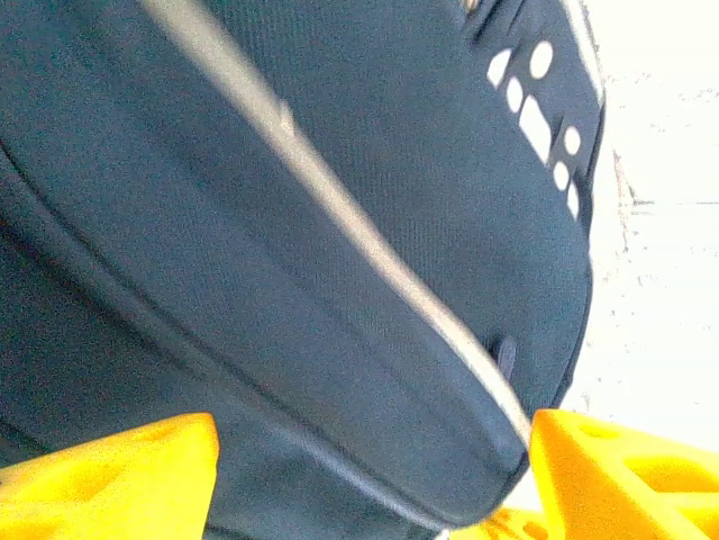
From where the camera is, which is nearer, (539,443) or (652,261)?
(539,443)

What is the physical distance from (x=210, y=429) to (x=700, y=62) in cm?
62.2

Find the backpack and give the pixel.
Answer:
(337, 225)

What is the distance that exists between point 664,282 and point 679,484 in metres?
0.788

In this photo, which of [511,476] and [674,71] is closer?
[511,476]

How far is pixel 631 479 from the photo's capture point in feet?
0.203

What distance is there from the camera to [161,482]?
7.2 centimetres

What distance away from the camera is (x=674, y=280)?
704 millimetres

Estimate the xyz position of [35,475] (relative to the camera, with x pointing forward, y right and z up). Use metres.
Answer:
(0.067, -0.050, -0.032)

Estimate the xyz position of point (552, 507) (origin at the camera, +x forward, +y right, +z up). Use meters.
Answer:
(0.083, 0.037, -0.045)

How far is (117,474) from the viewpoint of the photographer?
0.225 feet

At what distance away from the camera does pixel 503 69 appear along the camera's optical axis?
0.222 m

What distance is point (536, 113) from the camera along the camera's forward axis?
25.1 centimetres

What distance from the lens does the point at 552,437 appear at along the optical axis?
8.1cm

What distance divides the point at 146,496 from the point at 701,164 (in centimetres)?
79.5

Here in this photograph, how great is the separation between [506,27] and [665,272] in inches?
26.43

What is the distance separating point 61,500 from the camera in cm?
6.7
